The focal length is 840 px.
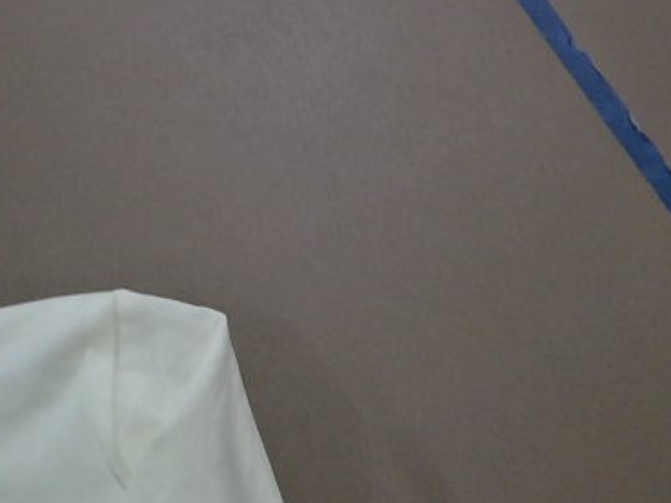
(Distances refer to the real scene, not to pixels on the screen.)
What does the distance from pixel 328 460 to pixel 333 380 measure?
0.027 m

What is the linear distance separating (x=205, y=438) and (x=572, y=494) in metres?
0.121

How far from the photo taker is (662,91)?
0.321m

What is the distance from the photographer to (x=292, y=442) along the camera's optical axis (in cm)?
28.9

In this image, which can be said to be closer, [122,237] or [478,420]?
[478,420]

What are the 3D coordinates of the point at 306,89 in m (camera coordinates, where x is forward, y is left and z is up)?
(0.326, 0.011, 0.064)

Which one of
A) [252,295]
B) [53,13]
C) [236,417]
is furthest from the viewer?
[53,13]

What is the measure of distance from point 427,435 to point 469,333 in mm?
38

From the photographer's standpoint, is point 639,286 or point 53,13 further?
point 53,13

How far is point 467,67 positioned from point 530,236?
0.071m

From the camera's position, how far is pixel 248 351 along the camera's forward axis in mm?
298

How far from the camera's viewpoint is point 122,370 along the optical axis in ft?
0.974

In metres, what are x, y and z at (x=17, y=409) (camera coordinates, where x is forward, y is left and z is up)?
(0.294, 0.114, -0.057)

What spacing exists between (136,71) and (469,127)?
0.440 feet

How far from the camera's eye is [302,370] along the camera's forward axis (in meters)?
0.296

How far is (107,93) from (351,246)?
11.8cm

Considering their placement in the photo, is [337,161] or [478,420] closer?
[478,420]

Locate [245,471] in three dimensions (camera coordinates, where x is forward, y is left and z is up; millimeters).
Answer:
(277, 30, -72)

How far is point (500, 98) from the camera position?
322 mm

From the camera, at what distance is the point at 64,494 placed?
11.27 inches

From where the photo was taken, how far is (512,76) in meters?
0.325

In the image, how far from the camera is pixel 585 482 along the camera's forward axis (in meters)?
0.284

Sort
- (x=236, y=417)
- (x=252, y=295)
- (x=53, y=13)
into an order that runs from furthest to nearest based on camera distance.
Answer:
1. (x=53, y=13)
2. (x=252, y=295)
3. (x=236, y=417)
